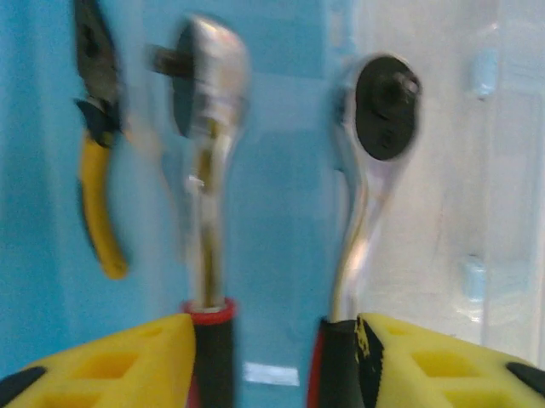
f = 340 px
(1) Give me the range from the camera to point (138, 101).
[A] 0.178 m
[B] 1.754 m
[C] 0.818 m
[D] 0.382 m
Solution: [A] 0.178 m
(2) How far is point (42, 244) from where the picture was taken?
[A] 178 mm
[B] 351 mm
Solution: [A] 178 mm
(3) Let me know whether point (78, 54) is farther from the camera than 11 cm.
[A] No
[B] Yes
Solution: [B] Yes
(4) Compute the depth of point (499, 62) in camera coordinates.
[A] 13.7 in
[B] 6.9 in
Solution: [B] 6.9 in
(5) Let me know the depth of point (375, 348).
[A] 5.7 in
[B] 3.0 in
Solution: [B] 3.0 in
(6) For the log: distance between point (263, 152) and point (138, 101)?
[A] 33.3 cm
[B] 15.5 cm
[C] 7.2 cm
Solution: [C] 7.2 cm
